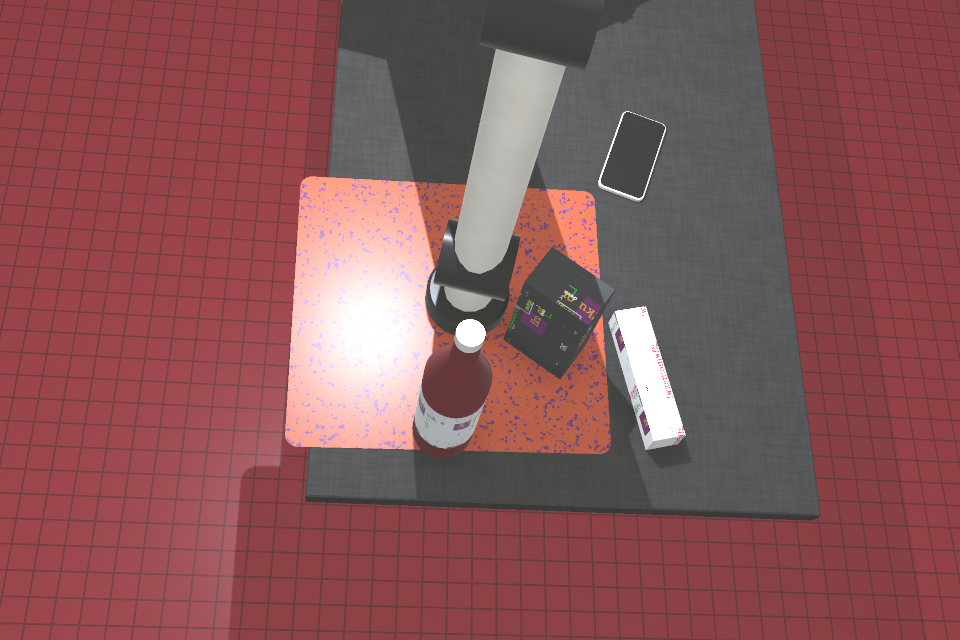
3D dist the bottle at x=452, y=393 to the box at x=646, y=378 (m): 0.33
the point at x=527, y=225 ↔ the phone at x=632, y=156 distance (m): 0.20
the phone at x=632, y=156 observed depth (m): 1.56
the box at x=646, y=378-to-point at x=251, y=155 depth gap (m): 1.16
